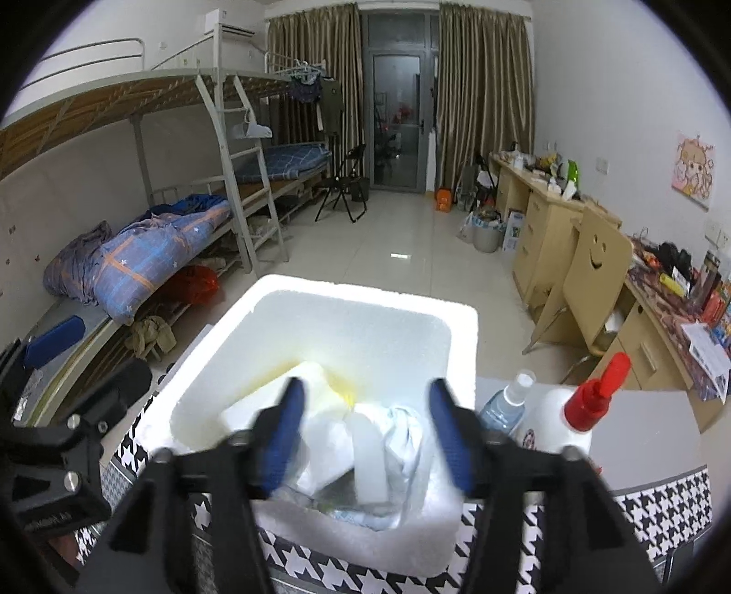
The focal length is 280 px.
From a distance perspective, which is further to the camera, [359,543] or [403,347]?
[403,347]

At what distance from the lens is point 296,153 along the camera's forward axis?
9.099 ft

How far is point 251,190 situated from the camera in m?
2.086

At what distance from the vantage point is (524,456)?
6.7cm

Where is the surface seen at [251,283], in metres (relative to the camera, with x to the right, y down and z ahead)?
(-0.791, -0.197, 1.829)

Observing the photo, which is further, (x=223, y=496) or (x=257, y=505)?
(x=257, y=505)

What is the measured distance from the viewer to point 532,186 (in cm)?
140.2

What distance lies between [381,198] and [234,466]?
352.4 centimetres

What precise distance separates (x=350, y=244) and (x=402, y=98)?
2.189 meters

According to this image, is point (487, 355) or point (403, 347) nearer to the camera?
point (403, 347)

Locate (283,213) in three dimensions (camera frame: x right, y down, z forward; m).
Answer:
(-0.831, -0.984, 2.605)

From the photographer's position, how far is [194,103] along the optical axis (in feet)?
5.651

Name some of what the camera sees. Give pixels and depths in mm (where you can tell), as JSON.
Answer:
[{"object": "houndstooth tablecloth", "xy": [657, 507]}, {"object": "white foam box", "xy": [366, 293], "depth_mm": 207}, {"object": "small clear bottle", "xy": [506, 402]}, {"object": "pale crumpled bag", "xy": [401, 439]}, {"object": "white foam strip", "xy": [369, 457]}, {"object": "red-nozzled spray bottle", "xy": [589, 402], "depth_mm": 117}]

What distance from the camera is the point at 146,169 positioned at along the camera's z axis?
5.064ft

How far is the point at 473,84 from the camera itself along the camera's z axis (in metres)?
2.234

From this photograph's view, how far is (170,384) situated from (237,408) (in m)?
0.053

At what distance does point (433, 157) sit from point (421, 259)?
6.007 ft

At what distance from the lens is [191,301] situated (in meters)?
1.490
